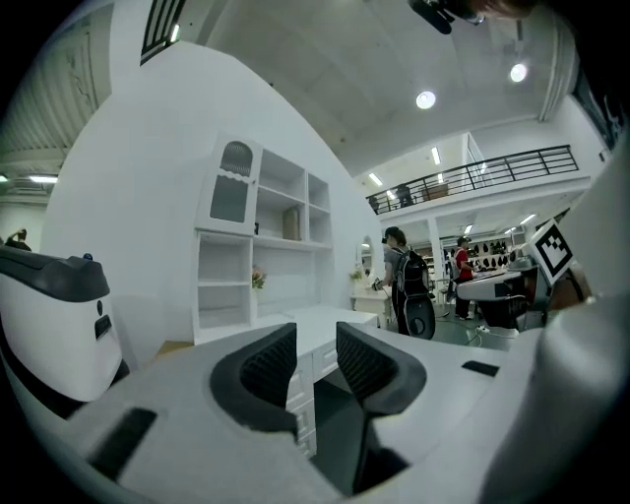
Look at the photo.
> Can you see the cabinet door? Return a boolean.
true
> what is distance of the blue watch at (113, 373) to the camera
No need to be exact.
I don't see a blue watch.
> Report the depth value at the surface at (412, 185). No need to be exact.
14 feet
